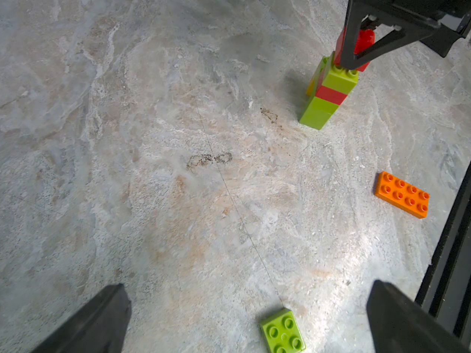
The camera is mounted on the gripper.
Question: To shift a zoomed-in viewing window from the square lime brick located at (285, 343) over to the orange brick located at (395, 191), would the window move left or right?
(A) right (B) left
Answer: A

Question: If the square lime brick located at (285, 343) shifted slightly right in the frame, would the horizontal distance between the square lime brick located at (285, 343) and the orange brick located at (395, 191) shrink?
(A) no (B) yes
Answer: B

